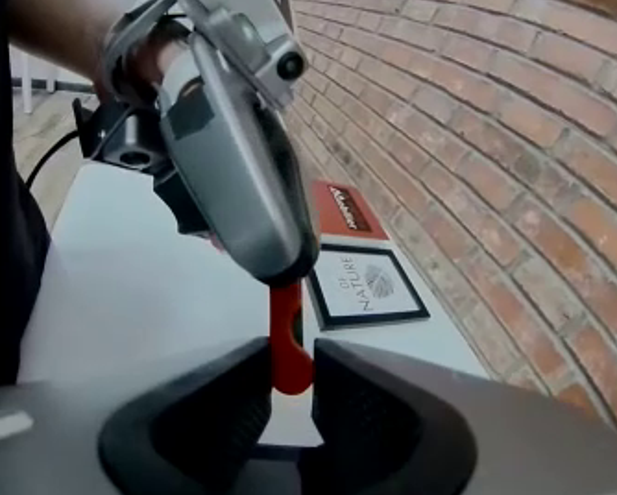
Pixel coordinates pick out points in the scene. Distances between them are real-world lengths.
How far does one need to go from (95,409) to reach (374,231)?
1.576 feet

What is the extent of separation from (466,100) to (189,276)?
0.54m

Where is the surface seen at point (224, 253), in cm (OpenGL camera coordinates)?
(-12.0, -1.1, -39.2)

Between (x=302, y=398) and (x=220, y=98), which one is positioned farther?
(x=302, y=398)

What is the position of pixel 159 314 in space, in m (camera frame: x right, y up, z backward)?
(-0.167, -0.080, -0.293)

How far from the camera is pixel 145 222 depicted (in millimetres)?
369

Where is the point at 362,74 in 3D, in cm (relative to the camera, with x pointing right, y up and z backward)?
(15.3, 46.4, -66.0)

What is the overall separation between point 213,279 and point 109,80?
0.938ft

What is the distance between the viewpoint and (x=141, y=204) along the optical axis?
389 mm

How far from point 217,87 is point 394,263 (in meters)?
0.48

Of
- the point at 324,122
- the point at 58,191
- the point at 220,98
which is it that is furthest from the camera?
the point at 58,191

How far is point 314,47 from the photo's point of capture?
0.87 m

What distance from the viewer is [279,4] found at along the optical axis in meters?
0.12

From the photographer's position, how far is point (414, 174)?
0.54 metres

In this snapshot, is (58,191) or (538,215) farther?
(58,191)

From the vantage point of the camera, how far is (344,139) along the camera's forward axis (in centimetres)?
73.9

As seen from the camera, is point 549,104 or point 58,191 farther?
point 58,191

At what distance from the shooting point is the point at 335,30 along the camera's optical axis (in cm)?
75.7

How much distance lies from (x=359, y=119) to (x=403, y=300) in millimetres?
485

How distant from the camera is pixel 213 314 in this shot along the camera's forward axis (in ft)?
1.06

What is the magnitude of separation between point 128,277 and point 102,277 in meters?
0.03

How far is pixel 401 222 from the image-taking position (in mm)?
580

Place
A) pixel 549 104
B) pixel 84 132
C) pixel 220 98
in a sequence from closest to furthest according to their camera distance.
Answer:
pixel 220 98, pixel 84 132, pixel 549 104
